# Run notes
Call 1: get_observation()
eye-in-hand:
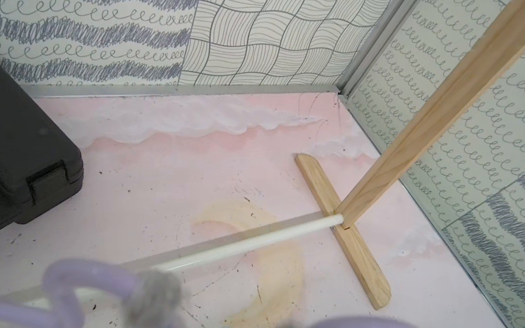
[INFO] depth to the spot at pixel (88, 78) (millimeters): 446
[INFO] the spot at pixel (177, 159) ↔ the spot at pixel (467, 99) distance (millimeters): 318
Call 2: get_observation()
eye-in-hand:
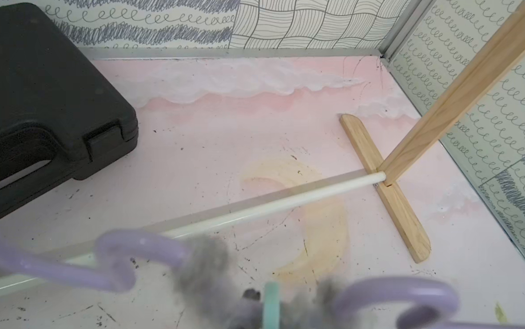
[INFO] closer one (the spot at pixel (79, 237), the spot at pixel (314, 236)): spot at pixel (79, 237)
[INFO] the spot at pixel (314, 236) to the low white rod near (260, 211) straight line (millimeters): 79
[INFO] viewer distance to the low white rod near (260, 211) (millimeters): 335
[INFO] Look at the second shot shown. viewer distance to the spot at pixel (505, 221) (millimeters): 528
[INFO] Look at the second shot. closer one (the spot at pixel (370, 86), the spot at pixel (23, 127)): spot at pixel (23, 127)
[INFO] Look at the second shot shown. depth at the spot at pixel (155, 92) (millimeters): 405
